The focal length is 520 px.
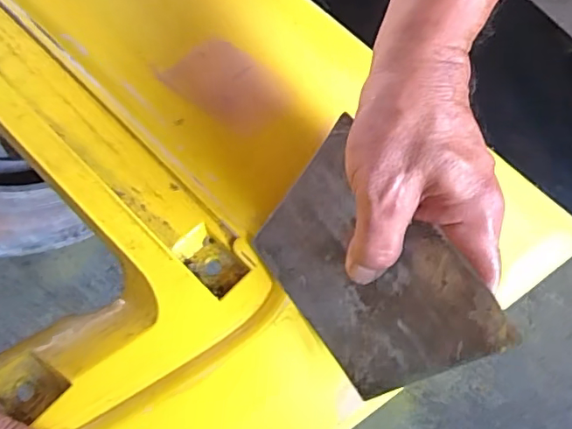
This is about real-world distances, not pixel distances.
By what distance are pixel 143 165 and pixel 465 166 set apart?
200 mm

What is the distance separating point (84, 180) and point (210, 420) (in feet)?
0.541

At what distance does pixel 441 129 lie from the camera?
0.791 feet

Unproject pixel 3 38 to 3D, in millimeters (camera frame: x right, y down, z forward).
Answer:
(-195, -121, 360)

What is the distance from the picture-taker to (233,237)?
1.079 ft

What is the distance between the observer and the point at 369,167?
0.798 feet

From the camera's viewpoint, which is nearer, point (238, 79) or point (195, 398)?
point (195, 398)

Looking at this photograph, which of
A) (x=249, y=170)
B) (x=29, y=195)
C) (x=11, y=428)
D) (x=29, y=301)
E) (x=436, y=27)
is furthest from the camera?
(x=29, y=301)

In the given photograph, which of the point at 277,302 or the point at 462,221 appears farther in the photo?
the point at 277,302

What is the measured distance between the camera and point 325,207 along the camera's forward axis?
30.0 centimetres

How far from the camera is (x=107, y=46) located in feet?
1.164

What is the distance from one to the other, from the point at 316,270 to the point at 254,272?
4.0 centimetres

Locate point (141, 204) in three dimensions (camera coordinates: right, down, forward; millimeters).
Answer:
(-91, -6, 329)

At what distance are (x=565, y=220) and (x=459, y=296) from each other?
0.587ft

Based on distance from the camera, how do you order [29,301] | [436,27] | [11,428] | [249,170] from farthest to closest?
[29,301], [249,170], [11,428], [436,27]

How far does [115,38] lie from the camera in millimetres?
357

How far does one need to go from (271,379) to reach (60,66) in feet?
0.822

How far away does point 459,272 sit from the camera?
25.8 cm

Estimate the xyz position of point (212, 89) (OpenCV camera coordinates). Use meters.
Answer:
(-0.049, -0.083, 0.350)

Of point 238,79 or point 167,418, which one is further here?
point 238,79

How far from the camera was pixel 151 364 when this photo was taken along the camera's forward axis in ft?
0.989

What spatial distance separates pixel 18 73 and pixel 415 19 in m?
0.264

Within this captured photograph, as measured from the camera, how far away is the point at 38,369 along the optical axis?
316mm
